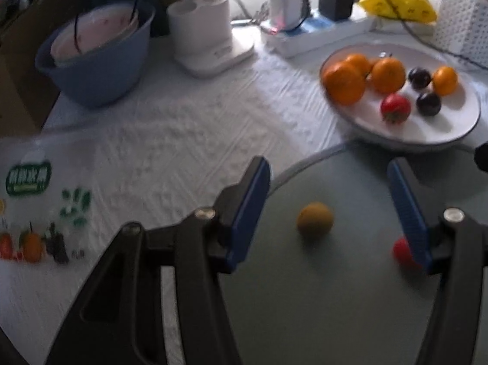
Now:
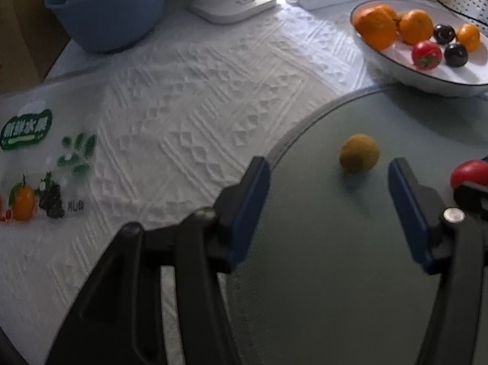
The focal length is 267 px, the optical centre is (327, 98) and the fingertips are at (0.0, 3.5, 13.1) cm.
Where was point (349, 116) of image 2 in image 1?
[313, 180]
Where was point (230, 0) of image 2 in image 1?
[209, 51]
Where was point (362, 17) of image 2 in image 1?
[329, 74]
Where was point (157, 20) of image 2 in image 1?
[141, 73]
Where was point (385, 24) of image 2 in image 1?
[353, 81]
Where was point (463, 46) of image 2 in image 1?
[435, 95]
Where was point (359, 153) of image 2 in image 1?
[314, 222]
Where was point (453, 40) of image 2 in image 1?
[428, 84]
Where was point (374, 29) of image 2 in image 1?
[341, 85]
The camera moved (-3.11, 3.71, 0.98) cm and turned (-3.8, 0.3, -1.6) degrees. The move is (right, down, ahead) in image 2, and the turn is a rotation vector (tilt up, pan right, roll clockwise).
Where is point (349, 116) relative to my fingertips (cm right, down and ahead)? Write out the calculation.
Same point in image 1: (313, 180)
Lens distortion: small
With the camera's turn undone = (313, 180) rotated by (3.8, -0.3, 1.6) degrees = (310, 161)
Disparity in y = 161 - 116 = 45 px
Pixels from centre = 161 - 98 = 63 px
Depth = (focal length × move down - pixels from centre × move ahead) / disparity = (267 × 3.71 - 63 × 0.98) / 45 = (990.57 - 61.74) / 45 = 928.83 / 45 = 20.6 cm
Right of the camera = (x - centre x) × depth / focal length = (349 - 327) × 20.6 / 267 = 1.7 cm
Down from the camera = (y - centre y) × depth / focal length = (116 - 98) × 20.6 / 267 = 1.4 cm
From the fingertips = (right, down, depth) - fingertips = (1.7, 1.4, 20.6) - (0.0, 3.5, 13.1) = (1.7, -2.1, 7.5) cm
Between the fingers? no
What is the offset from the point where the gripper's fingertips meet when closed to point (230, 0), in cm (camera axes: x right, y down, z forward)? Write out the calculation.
Same point in image 1: (209, 51)
Lens distortion: too large to triangulate
Depth ≈ 30.3 cm
Right of the camera ≈ -12.2 cm
Down from the camera ≈ -12.4 cm
From the fingertips = (right, down, depth) - fingertips = (-12.2, -12.4, 30.3) - (0.0, 3.5, 13.1) = (-12.2, -15.9, 17.2) cm
Between the fingers? no
